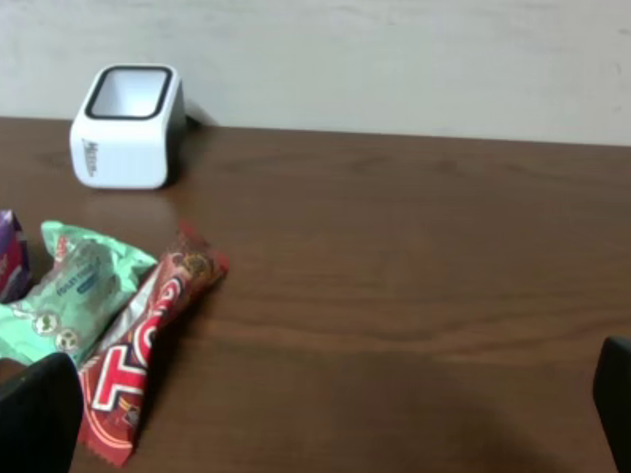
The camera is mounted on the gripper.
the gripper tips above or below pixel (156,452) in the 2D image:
Above
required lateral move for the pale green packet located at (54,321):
Left
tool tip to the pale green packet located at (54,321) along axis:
15.6 centimeters
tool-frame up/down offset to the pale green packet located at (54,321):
Down: 10.3 centimeters
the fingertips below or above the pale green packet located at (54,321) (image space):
Below
